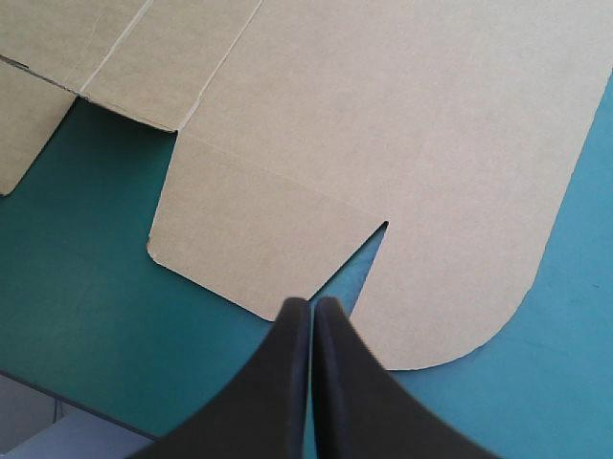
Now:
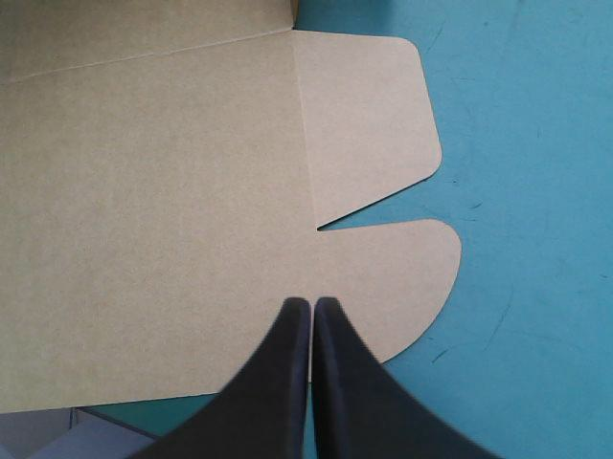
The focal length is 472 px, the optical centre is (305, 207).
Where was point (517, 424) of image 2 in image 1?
[506, 429]
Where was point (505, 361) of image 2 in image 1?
[495, 367]
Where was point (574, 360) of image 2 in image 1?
[563, 368]
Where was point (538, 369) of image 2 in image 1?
[528, 376]
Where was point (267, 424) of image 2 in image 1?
on the gripper
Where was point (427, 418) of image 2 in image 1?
on the gripper
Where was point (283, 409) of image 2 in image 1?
on the gripper
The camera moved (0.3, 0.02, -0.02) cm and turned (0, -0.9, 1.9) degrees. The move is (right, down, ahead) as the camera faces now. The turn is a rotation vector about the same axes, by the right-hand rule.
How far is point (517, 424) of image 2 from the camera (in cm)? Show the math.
Same point in image 1: (506, 429)
Lens distortion: small
Without the rotation = (506, 429) rotated by (0, 0.9, -1.9) degrees = (522, 424)
Shift in x = 522 - 517 = 5 px, too small to triangulate
Depth: about 28.1 cm
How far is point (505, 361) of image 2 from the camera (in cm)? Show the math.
Same point in image 1: (495, 367)
Lens distortion: small
Without the rotation = (495, 367) rotated by (0, 0.9, -1.9) degrees = (509, 361)
Shift in x = 509 - 505 = 4 px, too small to triangulate
Depth: about 29.3 cm
